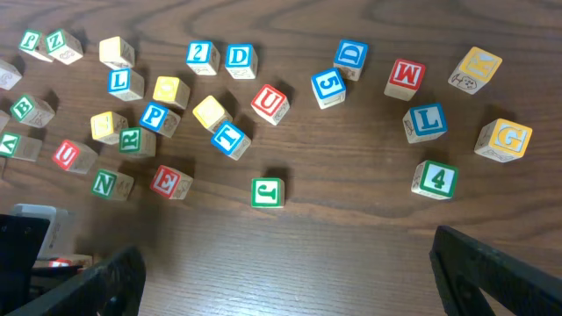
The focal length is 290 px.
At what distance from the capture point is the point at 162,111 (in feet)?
1.105

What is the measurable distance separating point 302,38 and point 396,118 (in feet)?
0.498

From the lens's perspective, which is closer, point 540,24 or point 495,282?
point 495,282

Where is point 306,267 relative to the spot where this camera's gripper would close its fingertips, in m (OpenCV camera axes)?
(0.031, 0.083, 0.208)

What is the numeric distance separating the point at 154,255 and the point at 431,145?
33.9 cm

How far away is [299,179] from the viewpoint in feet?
1.058

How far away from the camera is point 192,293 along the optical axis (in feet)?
1.045

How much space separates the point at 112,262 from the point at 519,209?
0.347 metres

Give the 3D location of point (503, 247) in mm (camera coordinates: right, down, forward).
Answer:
(219, 88, 274)

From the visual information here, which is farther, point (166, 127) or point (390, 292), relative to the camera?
point (166, 127)

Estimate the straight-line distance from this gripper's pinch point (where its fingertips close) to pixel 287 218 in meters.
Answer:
0.225

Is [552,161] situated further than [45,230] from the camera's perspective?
Yes

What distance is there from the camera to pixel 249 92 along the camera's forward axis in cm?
35.5

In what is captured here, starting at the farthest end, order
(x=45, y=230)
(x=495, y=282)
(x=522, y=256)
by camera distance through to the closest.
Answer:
1. (x=522, y=256)
2. (x=45, y=230)
3. (x=495, y=282)

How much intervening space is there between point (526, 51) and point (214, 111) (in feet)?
1.141

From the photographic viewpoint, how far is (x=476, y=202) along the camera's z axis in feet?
0.938

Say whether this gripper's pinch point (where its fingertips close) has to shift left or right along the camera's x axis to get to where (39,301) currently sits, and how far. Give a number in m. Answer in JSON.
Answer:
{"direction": "left", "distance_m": 0.051}

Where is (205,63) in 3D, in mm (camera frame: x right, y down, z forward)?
(-87, -111, 339)

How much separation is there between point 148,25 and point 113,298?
0.419 m

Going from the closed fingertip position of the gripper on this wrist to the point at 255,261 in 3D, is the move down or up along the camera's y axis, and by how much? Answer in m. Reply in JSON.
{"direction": "down", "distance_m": 0.080}

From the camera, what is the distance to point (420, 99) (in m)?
0.316

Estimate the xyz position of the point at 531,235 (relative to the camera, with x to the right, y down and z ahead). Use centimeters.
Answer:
(24.4, 7.6, 27.2)

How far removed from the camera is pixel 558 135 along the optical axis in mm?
285

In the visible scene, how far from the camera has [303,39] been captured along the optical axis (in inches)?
14.03

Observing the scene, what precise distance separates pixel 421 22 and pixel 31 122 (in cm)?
52.0

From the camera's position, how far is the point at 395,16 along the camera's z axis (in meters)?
0.341

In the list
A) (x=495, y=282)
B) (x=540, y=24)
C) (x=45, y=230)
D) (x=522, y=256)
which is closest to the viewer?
(x=495, y=282)
